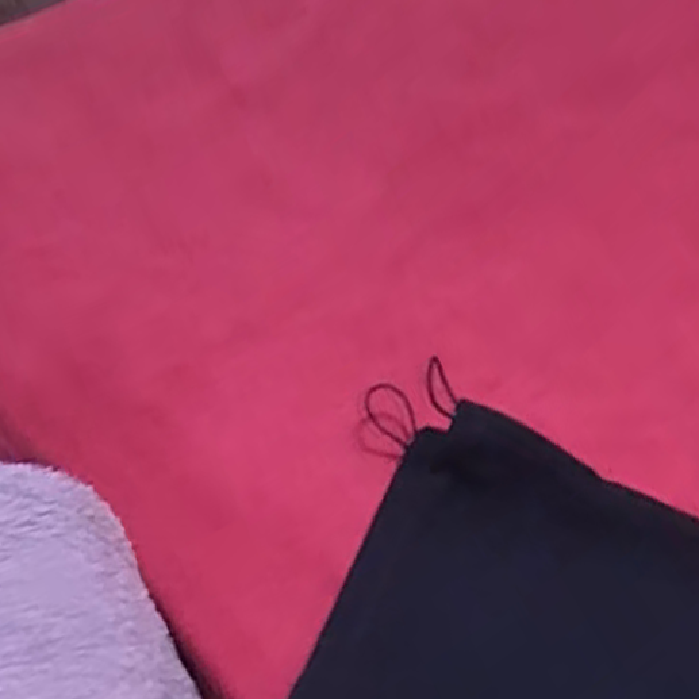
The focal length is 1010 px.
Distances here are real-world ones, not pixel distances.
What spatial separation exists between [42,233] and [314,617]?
1.024 feet

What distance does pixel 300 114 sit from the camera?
72.4 cm

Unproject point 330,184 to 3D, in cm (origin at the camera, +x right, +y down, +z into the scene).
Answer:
(-1.2, -10.8, 67.3)

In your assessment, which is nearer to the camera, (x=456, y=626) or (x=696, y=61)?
(x=456, y=626)

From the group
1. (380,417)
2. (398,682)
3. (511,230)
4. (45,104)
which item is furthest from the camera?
(45,104)

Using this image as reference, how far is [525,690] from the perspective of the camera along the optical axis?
1.477 ft

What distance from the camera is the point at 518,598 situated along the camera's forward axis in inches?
18.41

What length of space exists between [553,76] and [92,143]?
32.8 centimetres

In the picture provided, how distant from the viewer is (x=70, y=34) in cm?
77.5

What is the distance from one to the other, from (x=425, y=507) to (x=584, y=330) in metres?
0.172

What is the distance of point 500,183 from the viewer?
0.677 metres

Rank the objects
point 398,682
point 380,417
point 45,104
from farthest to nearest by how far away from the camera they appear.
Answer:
point 45,104 → point 380,417 → point 398,682

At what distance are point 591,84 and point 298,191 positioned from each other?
0.230 meters

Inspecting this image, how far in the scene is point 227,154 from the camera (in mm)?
695

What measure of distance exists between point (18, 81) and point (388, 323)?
33.6 cm

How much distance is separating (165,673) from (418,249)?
0.300 metres

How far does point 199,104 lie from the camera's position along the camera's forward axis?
732 mm

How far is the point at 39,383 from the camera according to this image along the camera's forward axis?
58.1 cm

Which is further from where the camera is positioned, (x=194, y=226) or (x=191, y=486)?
(x=194, y=226)

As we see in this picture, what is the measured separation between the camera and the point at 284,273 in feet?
2.066

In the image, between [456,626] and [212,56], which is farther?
[212,56]

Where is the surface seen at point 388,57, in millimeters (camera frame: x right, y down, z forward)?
(29, -217, 761)

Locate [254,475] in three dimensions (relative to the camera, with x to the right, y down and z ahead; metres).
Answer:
(-0.051, 0.068, 0.544)
